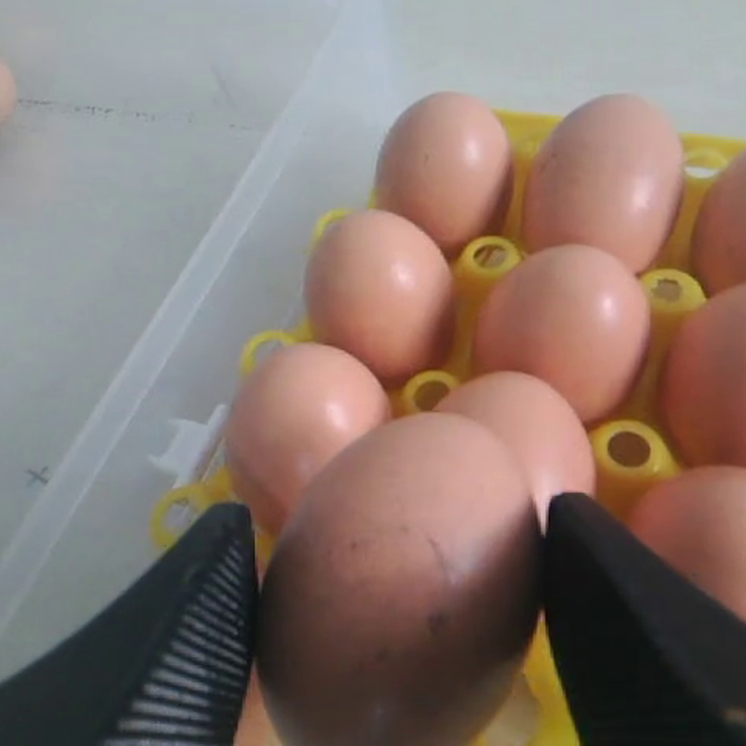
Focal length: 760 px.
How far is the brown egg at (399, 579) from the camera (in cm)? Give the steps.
Real size ≈ 3.9 cm
Edges: (264, 579), (538, 579)
Size in pixels = 538 − 264 = 274 px
Distance from the camera = focal length × real size ÷ size in pixels = 760 × 3.9 ÷ 274 = 10.8 cm
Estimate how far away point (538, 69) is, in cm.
34.4
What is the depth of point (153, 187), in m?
0.330
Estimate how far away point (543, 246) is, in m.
0.192
